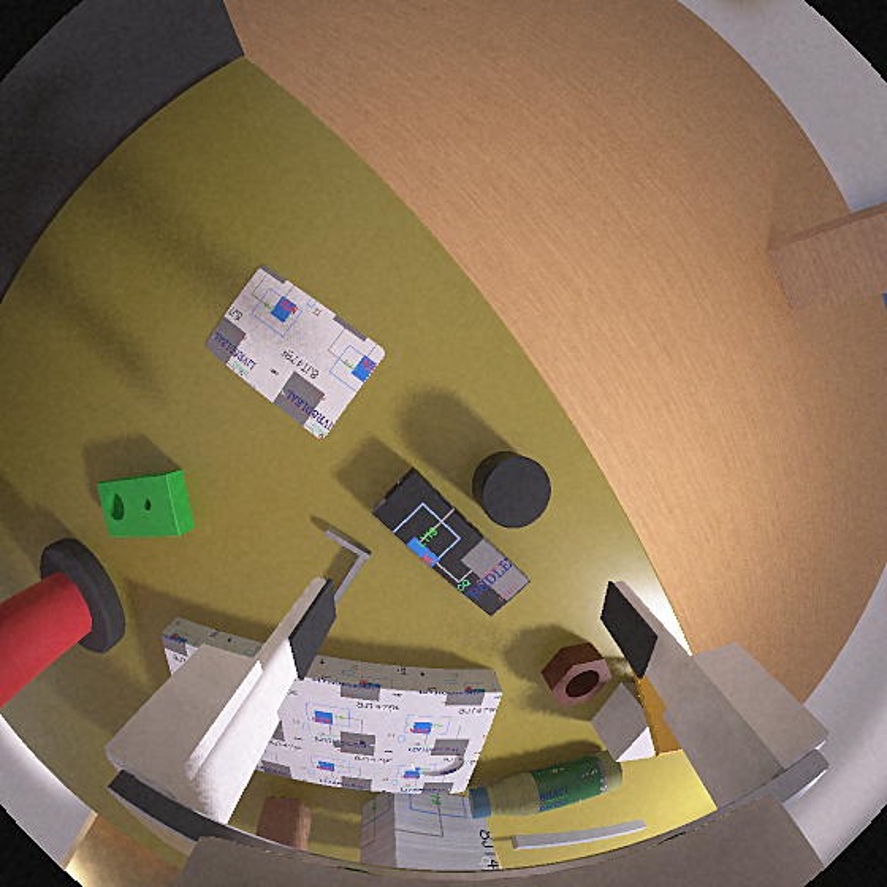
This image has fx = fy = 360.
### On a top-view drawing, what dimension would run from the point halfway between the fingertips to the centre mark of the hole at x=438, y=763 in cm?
17 centimeters

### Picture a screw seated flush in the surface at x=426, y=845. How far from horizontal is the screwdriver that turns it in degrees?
0°

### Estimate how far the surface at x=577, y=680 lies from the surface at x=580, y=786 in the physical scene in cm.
12 centimeters

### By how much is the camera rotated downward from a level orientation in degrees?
82°

